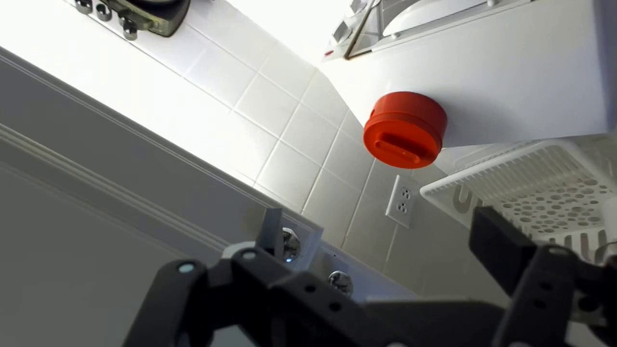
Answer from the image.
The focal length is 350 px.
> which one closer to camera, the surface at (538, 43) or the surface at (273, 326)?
The surface at (273, 326)
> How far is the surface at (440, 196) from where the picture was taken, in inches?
Around 36.2in
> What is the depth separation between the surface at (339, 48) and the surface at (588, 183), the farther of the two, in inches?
Around 5.9in
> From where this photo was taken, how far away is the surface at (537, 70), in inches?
Around 17.0in
